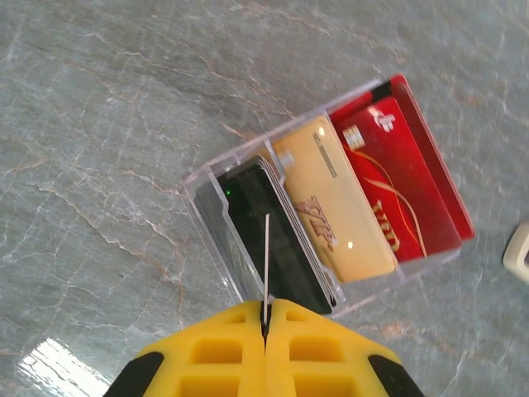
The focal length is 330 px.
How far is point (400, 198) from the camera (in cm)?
17.3
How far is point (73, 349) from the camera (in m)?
0.189
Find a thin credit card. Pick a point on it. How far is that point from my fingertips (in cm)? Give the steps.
Where the fingertips would meet: at (264, 319), depth ≈ 9.4 cm
Thin credit card: at (322, 186), depth ≈ 17.3 cm
Forward = object depth − fingertip depth = 17.3 − 9.4 = 7.9 cm
Right of the fingertips ≈ 3.2 cm
Down from the fingertips ≈ -4.1 cm
Straight-line distance = √(forward² + right² + down²) = √(7.9² + 3.2² + (-4.1)²) = 9.5 cm
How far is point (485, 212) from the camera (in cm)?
25.2
